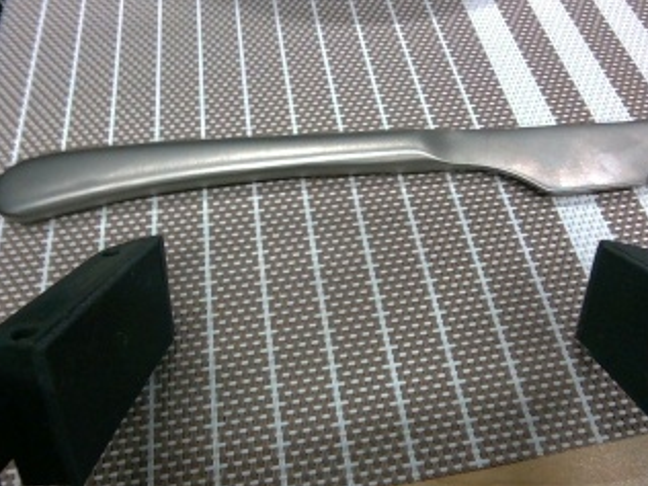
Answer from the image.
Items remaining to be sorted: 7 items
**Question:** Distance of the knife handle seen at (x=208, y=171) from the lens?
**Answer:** 113 millimetres.

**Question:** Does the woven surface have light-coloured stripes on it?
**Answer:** Yes, the woven surface has light-coloured stripes.

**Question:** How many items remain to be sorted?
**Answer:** 7 items

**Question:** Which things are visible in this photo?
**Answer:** A metal knife, a striped woven placemat and two black gripper fingers.

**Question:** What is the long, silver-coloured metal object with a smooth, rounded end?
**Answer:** It is a table knife.

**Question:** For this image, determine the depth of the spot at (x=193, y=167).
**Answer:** 113 millimetres.

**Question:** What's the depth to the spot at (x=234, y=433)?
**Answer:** 90 millimetres.

